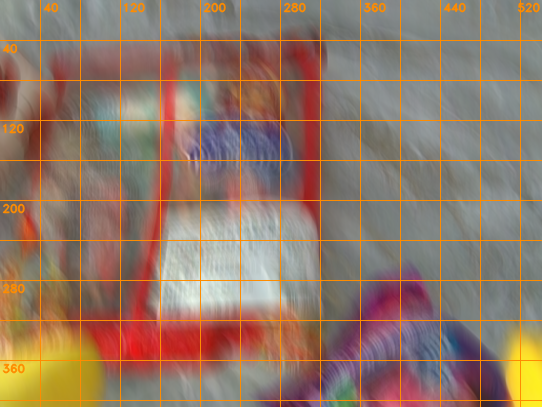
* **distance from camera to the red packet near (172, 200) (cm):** 26
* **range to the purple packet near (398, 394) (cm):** 21
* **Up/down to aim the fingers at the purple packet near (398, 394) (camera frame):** down
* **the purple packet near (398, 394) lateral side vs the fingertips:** right
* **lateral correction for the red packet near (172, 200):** left
